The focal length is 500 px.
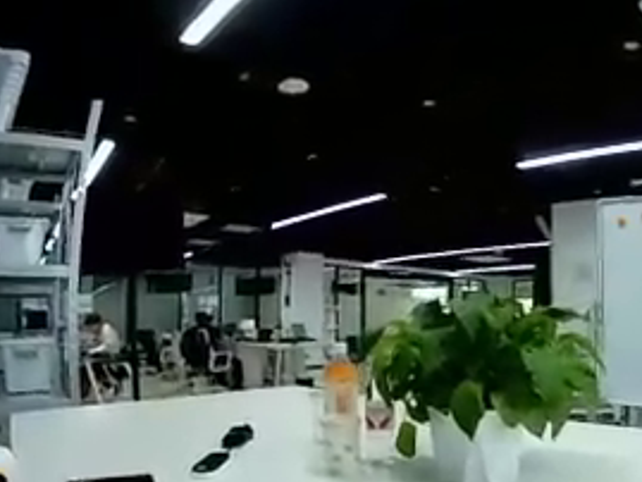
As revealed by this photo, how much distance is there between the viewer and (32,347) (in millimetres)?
2086

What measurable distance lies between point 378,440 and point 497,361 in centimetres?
33.9

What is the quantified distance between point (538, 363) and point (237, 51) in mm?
3015

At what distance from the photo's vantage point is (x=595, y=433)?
95.1 centimetres

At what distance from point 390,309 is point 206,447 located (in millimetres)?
4311

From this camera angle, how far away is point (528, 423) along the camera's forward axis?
2.059ft

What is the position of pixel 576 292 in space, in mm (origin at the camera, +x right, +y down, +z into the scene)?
(2388, 441, 4307)

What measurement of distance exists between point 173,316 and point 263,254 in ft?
4.469

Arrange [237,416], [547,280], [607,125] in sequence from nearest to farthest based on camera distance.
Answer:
[237,416]
[607,125]
[547,280]

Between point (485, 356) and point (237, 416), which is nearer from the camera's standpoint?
point (485, 356)

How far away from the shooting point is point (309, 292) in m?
5.597

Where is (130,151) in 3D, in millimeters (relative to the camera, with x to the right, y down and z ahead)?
(-1905, -921, 4678)

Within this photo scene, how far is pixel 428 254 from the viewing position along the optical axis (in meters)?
5.292

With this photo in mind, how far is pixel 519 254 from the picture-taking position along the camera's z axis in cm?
471.2

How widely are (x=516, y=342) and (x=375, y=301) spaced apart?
4660 millimetres

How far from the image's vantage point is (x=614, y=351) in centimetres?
121.3

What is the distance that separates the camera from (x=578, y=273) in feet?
14.170

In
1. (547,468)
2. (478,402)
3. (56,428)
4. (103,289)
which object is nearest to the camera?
(478,402)

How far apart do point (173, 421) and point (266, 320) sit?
4419 millimetres

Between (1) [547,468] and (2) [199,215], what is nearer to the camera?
(1) [547,468]

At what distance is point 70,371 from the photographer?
6.021ft

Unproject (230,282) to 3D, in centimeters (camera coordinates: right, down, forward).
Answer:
(-108.7, 46.0, 595.8)

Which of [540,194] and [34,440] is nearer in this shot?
[34,440]
